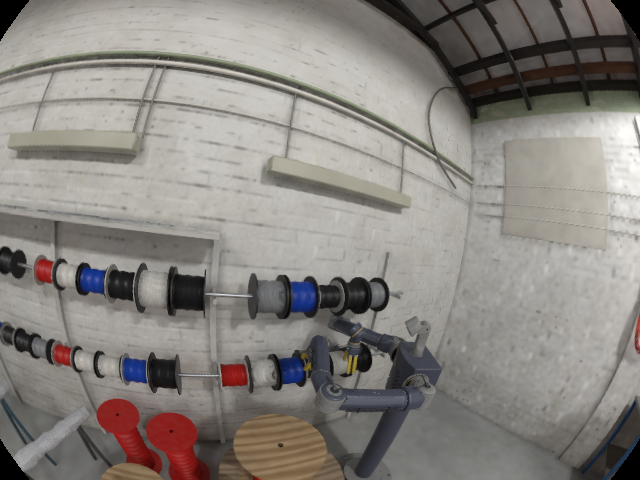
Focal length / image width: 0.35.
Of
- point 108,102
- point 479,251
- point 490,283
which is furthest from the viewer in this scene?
point 479,251

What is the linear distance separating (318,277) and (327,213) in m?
0.438

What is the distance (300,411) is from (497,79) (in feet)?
13.722

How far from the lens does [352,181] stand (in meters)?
1.425

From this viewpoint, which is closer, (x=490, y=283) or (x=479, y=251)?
(x=490, y=283)

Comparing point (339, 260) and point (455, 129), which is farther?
point (455, 129)

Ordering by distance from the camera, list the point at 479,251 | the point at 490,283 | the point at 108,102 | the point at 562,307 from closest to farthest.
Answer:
the point at 108,102, the point at 562,307, the point at 490,283, the point at 479,251

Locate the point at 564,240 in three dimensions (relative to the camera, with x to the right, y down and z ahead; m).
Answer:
(2.420, 0.005, 1.304)

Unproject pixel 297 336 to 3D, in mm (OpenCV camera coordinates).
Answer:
(-161, 692, 1523)

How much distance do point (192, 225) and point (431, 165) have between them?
6.894 ft

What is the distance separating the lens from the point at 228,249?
1.239m

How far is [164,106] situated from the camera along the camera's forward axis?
0.930 m

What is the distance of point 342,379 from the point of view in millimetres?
1798

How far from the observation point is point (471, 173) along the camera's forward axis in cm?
239.6

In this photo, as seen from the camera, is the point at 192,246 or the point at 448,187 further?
the point at 448,187

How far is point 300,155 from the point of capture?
136.5cm

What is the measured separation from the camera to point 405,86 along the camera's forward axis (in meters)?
1.719

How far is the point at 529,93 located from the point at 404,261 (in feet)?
8.622

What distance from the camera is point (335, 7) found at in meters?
1.275

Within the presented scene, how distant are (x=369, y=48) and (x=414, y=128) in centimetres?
86.7

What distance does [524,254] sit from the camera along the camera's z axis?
1735 mm

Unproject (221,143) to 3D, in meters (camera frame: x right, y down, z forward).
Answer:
(-0.563, -0.551, 1.134)

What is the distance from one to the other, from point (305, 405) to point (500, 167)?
330.0 centimetres
